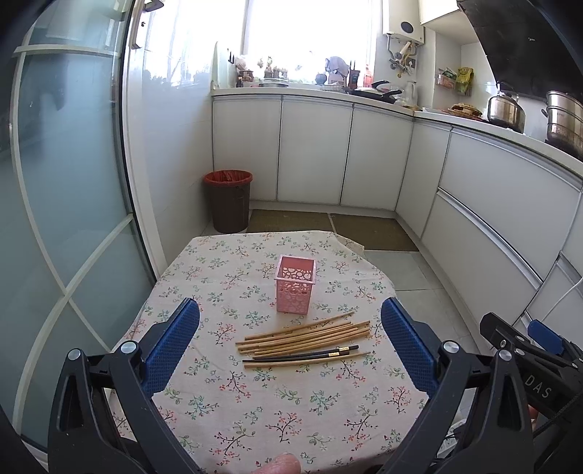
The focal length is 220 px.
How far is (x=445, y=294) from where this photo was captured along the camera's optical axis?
0.874 m

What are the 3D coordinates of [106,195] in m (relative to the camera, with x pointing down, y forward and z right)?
(-0.085, 0.328, -0.368)

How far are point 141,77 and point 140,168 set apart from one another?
8.84 inches

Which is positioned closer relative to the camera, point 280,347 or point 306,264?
point 280,347

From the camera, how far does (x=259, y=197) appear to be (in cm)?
139.9

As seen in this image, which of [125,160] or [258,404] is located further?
[125,160]

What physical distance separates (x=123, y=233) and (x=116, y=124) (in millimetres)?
237

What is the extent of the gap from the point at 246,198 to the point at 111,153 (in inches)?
33.67

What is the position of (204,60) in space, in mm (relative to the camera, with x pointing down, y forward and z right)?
(-898, 807, -438)

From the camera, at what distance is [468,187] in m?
0.713

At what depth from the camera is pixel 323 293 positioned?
0.522m

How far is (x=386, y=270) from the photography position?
3.337ft

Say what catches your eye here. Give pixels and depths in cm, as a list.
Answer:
- chopsticks [306,341]: 40.2 cm
- pink holder [294,284]: 42.3 cm

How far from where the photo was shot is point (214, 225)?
4.096 ft

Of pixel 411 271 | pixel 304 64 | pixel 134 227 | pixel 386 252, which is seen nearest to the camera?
pixel 134 227

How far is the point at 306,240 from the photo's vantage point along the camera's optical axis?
692 mm

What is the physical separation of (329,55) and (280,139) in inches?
40.75

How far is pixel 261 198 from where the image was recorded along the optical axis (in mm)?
1403
